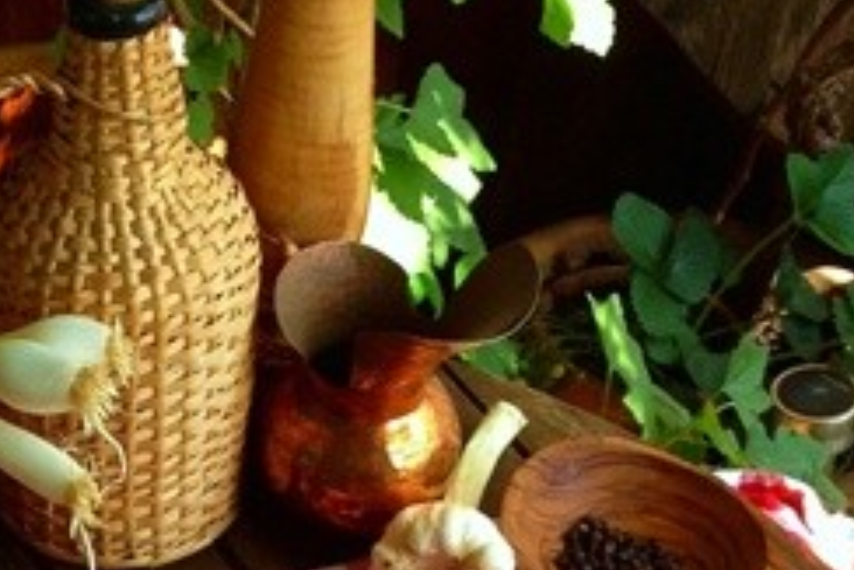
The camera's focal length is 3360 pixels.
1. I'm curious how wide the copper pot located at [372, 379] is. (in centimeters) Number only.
9.0
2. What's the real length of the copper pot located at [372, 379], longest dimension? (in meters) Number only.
0.135
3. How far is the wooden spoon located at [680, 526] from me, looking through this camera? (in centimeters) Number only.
138.6
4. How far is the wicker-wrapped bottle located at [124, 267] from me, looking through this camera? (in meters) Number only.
1.292
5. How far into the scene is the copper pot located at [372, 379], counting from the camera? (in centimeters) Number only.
134.4
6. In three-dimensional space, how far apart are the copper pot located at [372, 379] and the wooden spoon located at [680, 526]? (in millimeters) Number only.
148
